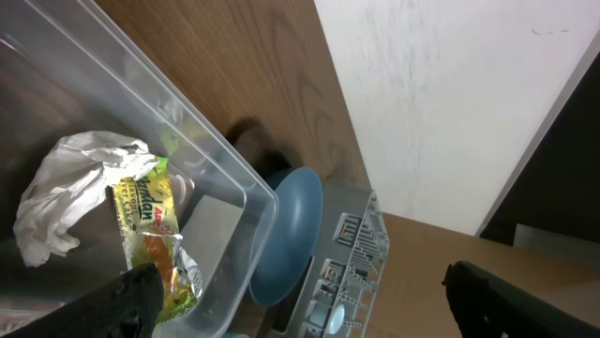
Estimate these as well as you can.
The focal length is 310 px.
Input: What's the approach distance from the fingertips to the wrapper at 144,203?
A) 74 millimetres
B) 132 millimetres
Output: B) 132 millimetres
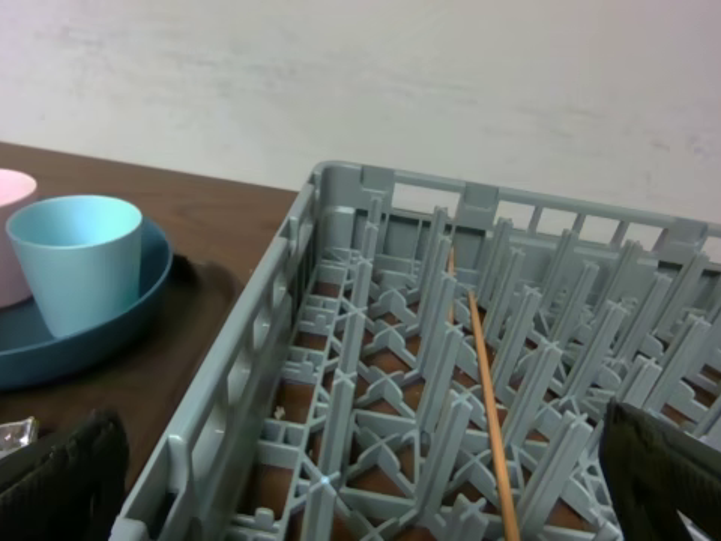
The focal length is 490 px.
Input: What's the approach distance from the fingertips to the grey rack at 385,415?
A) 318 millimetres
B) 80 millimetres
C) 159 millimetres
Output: C) 159 millimetres
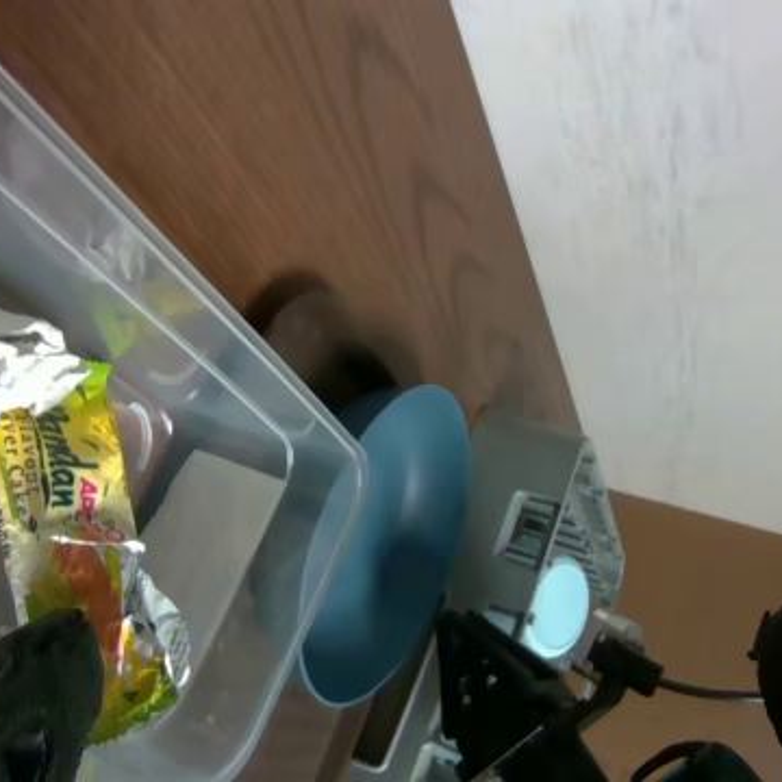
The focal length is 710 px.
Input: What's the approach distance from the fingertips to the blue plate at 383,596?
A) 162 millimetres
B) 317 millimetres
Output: B) 317 millimetres
